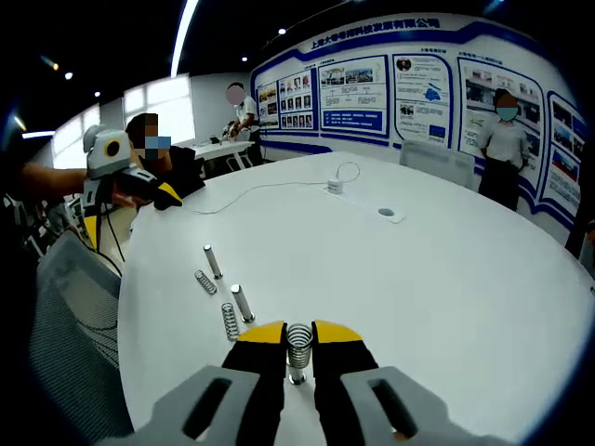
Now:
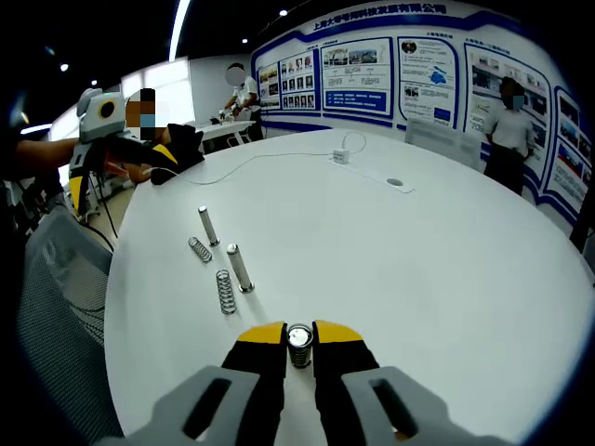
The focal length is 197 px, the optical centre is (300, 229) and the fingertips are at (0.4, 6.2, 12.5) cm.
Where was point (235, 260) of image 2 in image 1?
[238, 297]
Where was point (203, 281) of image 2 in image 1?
[208, 310]
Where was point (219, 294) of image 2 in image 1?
[225, 323]
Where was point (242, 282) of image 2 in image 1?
[244, 313]
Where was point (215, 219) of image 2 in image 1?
[218, 253]
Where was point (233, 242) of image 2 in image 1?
[237, 282]
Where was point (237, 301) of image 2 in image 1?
[240, 329]
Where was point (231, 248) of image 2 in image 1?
[235, 288]
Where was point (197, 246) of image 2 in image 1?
[203, 279]
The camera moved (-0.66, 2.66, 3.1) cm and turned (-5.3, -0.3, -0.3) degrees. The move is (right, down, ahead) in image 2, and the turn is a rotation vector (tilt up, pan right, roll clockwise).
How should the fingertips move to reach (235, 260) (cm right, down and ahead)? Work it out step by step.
In image 1: (238, 297)
Lens distortion: too large to triangulate
Depth by eye ≈ 16.7 cm
Right of the camera ≈ -5.8 cm
Down from the camera ≈ 2.8 cm
From the fingertips = (right, down, depth) − fingertips = (-5.8, 2.8, 16.7) − (0.4, 6.2, 12.5) = (-6.2, -3.4, 4.2) cm
Would the fingertips close on that exact spot? no
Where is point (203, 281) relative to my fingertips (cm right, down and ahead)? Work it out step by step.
In image 1: (208, 310)
Lens distortion: too large to triangulate
Depth by eye ≈ 20.5 cm
Right of the camera ≈ -11.5 cm
Down from the camera ≈ 6.0 cm
From the fingertips = (right, down, depth) − fingertips = (-11.5, 6.0, 20.5) − (0.4, 6.2, 12.5) = (-11.9, -0.2, 8.0) cm
Would the fingertips close on that exact spot? no
